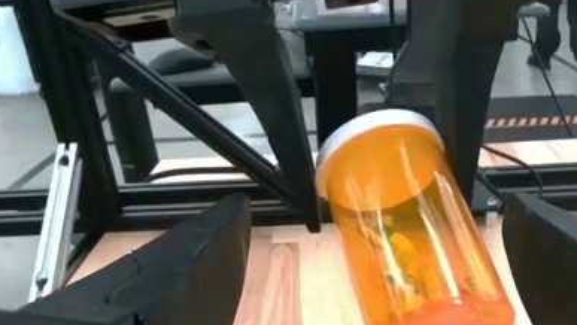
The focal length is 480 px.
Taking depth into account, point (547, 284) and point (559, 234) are 10 mm apart.
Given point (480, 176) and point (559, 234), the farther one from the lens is point (480, 176).
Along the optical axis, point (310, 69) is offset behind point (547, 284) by 815 mm.
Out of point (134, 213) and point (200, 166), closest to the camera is point (134, 213).
